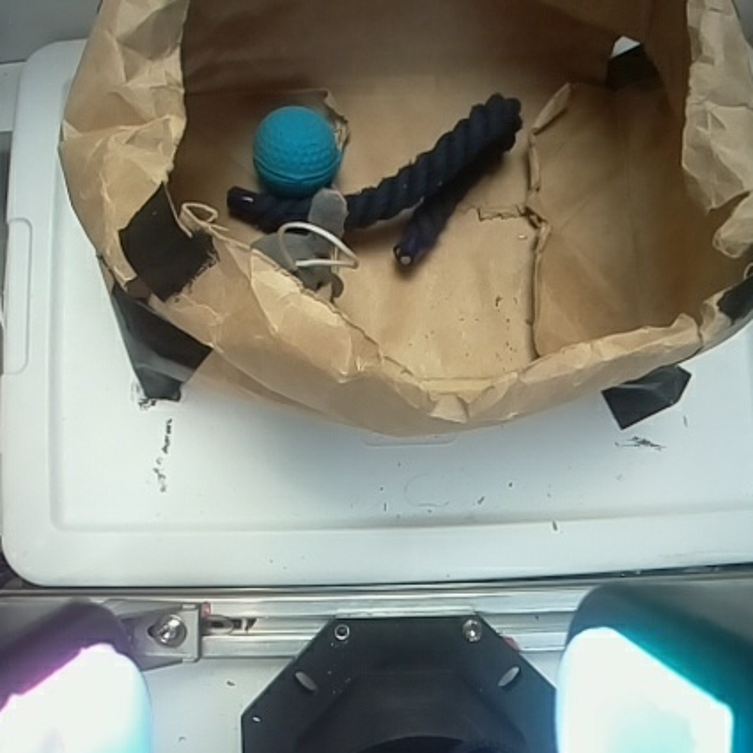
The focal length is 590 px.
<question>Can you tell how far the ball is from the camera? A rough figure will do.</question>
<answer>Somewhere near 10in.</answer>
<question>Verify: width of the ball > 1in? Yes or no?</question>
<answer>Yes.</answer>
